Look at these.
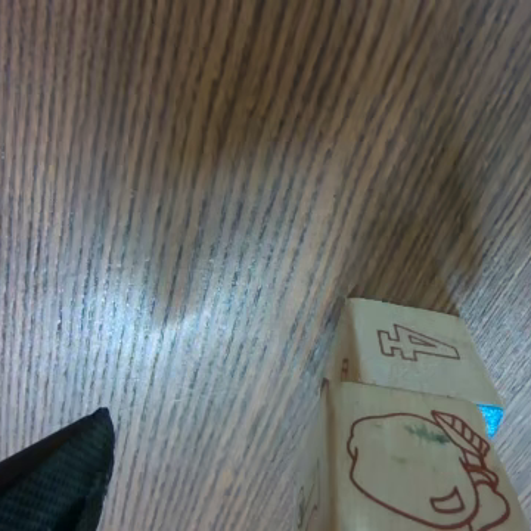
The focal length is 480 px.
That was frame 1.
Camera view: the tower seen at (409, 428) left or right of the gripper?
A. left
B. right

B

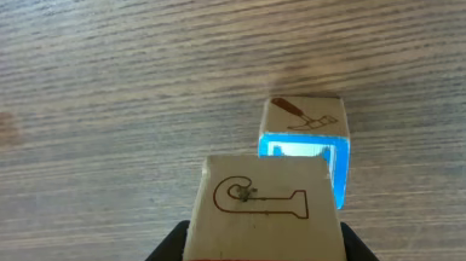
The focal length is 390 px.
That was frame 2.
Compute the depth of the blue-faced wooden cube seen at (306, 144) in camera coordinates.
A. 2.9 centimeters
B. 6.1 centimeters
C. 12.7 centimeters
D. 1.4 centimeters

C

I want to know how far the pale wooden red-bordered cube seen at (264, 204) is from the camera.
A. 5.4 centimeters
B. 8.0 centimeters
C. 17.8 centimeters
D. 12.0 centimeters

B

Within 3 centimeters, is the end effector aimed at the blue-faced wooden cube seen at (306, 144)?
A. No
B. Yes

B

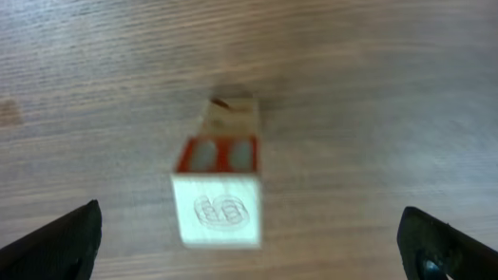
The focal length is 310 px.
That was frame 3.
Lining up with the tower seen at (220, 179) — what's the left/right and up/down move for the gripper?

1.0 centimeters left / 0.7 centimeters up

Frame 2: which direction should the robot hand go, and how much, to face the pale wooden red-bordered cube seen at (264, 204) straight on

0.0 centimeters right / 1.7 centimeters up

